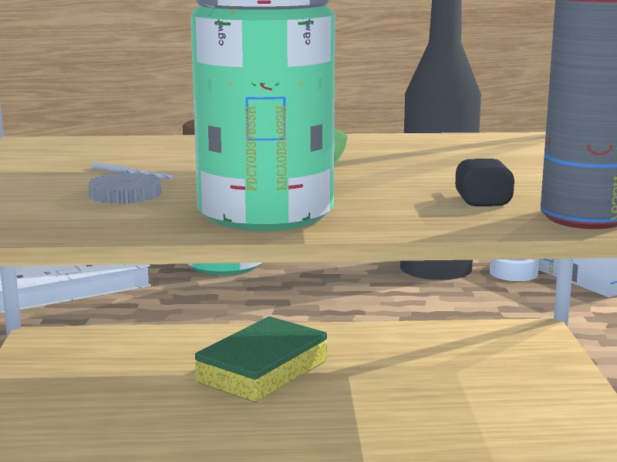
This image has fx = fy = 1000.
what's the gap in depth from the gear at (124, 188) to the sponge at (261, 358) 0.123 metres behind.
what's the gap in depth from the spot at pixel (600, 115) to the spot at pixel (241, 426) 0.149 metres behind.
what's the gap in depth from the spot at pixel (117, 359) to the spot at pixel (481, 300) 0.155 metres behind.
what's the gap in depth from the spot at pixel (22, 440) to the spot at pixel (181, 323) 0.225 metres behind.
